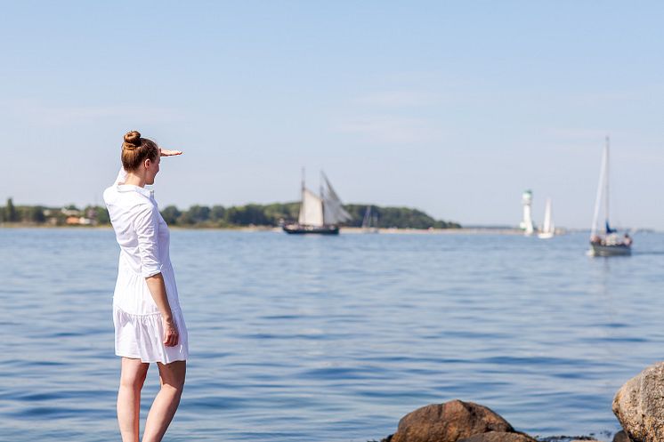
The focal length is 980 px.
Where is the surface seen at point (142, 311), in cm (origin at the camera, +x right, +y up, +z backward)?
(-126, -60, -651)

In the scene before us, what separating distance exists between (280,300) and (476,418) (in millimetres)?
26721

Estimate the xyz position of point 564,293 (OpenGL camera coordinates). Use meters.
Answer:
(10.22, -3.16, -42.94)

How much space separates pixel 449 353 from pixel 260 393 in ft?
20.1

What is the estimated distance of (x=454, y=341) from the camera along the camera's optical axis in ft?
71.4

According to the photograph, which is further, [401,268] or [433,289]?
[401,268]

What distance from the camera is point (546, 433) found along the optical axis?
12109mm

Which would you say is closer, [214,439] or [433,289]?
[214,439]

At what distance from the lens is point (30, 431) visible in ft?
38.8

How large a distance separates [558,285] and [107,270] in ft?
84.4

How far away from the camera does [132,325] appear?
6.55 m

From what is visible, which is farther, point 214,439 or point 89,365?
point 89,365

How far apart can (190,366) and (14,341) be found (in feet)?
17.6

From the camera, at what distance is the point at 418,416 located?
9.95 meters

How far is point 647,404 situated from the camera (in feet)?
27.7

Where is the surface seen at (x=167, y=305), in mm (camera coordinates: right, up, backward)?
(-1072, -552, -6387)

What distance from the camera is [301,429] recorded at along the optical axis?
12.1 metres

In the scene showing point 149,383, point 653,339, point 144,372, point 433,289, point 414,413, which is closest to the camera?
point 144,372

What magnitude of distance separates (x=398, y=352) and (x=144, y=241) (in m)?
13.7

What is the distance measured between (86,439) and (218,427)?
64.2 inches

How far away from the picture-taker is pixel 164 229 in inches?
255

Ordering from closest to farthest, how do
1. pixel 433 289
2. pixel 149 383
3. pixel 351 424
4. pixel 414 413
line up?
pixel 414 413, pixel 351 424, pixel 149 383, pixel 433 289

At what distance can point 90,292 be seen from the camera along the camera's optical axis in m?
37.8
